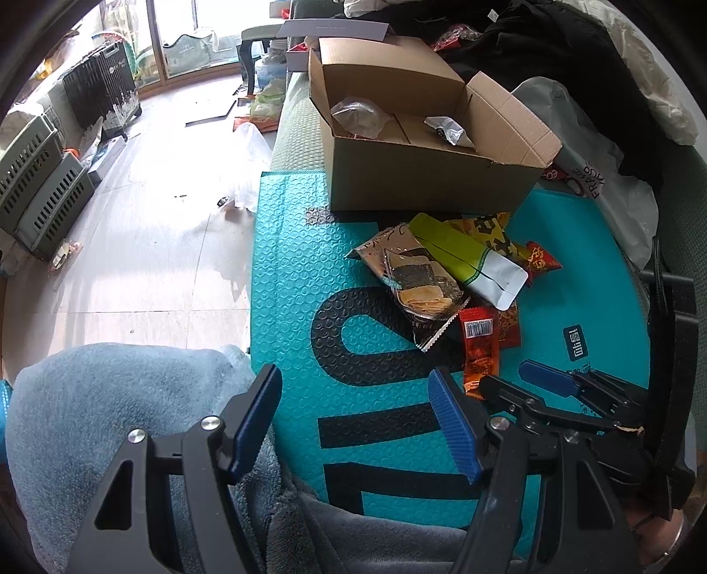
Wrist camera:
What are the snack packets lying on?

The teal bubble mailer

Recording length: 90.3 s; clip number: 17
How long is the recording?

90.3 s

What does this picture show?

Black gripper jaws reach toward a teal bubble-textured mailer with several snack packets and an open cardboard box on it, in a cluttered room.

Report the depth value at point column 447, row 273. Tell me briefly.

0.219 metres or so.

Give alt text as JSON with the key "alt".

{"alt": "Snack packets and an open cardboard box on a teal bubble mailer, with black gripper jaws in the foreground"}

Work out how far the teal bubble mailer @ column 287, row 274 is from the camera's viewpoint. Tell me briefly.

0.232 metres from the camera.

